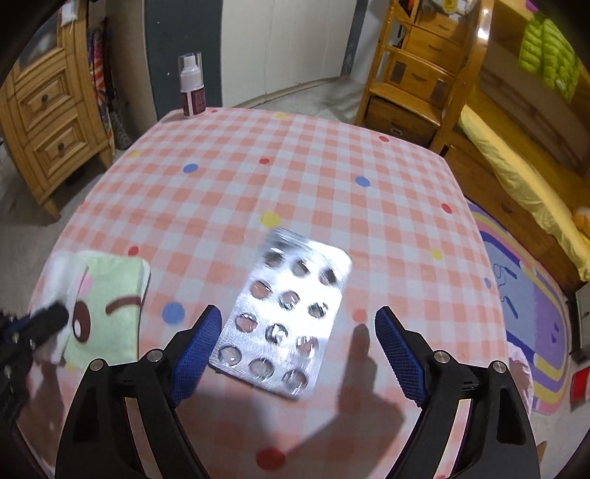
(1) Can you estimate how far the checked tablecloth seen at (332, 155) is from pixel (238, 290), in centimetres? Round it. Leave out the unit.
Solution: 17
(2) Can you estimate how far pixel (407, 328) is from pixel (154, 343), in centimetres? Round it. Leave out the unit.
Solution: 15
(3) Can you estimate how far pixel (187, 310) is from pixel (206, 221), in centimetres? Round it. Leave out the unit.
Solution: 7
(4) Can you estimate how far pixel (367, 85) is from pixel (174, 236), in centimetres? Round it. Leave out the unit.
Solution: 121
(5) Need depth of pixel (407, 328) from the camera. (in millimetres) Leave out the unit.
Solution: 127
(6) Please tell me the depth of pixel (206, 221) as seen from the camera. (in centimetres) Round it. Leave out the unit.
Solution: 15
